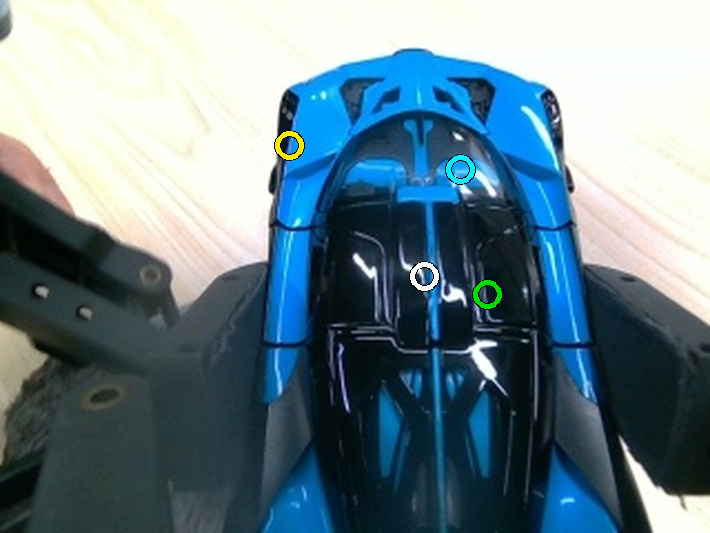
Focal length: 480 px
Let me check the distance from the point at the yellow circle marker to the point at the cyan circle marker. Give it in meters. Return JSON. {"value_m": 0.033}
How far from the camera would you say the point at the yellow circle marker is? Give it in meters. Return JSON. {"value_m": 0.093}
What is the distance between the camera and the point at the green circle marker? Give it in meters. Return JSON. {"value_m": 0.077}
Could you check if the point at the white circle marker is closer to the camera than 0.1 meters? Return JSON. {"value": true}
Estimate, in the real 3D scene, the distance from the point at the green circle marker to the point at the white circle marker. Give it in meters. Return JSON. {"value_m": 0.011}
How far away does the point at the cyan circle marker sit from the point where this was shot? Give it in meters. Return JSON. {"value_m": 0.086}
